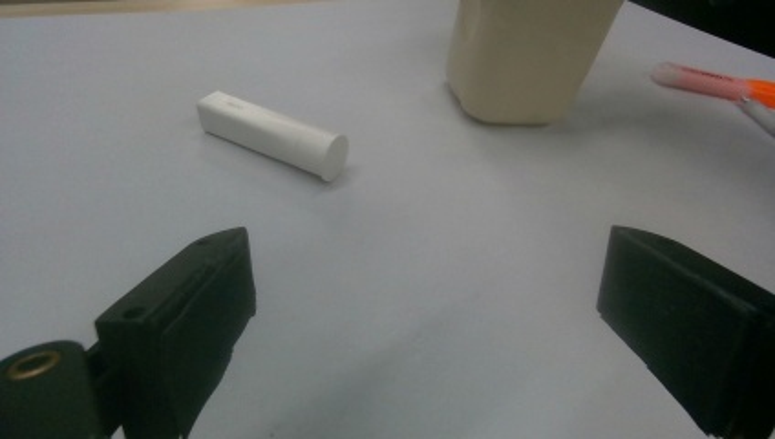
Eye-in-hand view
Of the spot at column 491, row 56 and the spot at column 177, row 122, the spot at column 491, row 56 is higher.
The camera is 0.143 m above the table.
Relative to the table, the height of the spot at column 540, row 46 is 0.059 m.
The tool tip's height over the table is 0.060 m.
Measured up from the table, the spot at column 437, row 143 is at 0.000 m.
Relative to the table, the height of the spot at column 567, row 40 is 0.062 m.
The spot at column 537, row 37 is 0.064 m above the table.
